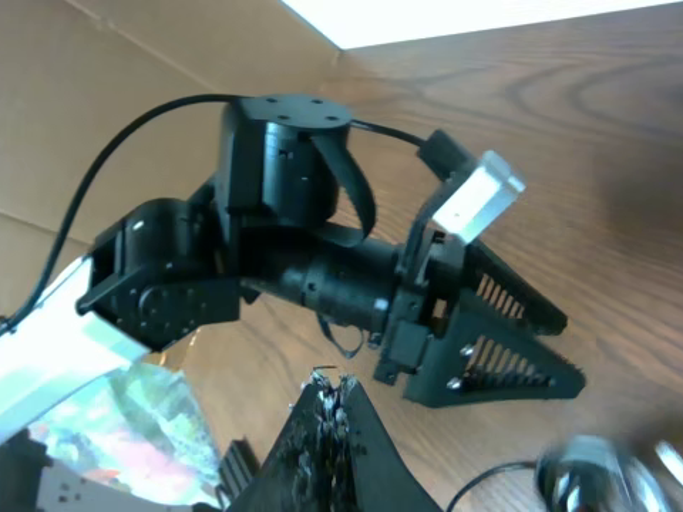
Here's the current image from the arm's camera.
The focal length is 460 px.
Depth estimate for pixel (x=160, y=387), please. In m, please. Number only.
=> 1.048
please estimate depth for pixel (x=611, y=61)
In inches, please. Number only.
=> 19.9
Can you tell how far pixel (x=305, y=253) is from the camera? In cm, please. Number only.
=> 27.0
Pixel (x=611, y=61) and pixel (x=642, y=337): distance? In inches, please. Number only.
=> 11.9
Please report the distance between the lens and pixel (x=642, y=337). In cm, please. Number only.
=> 39.1
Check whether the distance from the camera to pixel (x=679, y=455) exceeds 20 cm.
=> Yes
